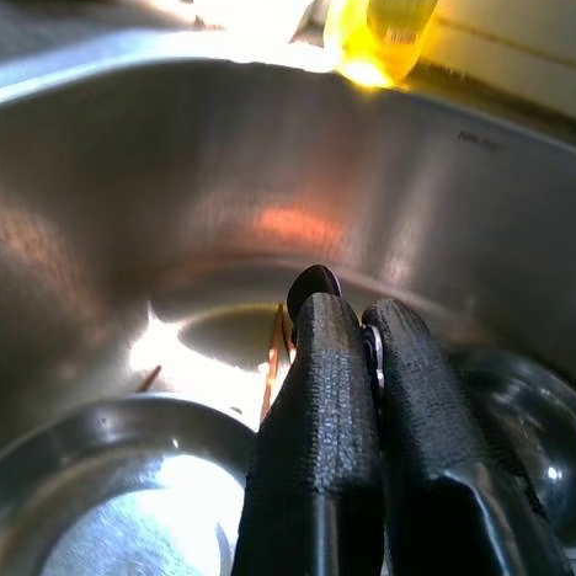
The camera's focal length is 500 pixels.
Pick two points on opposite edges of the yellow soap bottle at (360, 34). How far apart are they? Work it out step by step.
Real size: about 7.3 cm
Edge pixels: (324, 34), (424, 34)
Size in pixels = 424 - 324 = 100 px
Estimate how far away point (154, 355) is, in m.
0.385
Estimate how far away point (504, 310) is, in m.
0.412
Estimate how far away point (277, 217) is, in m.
0.405
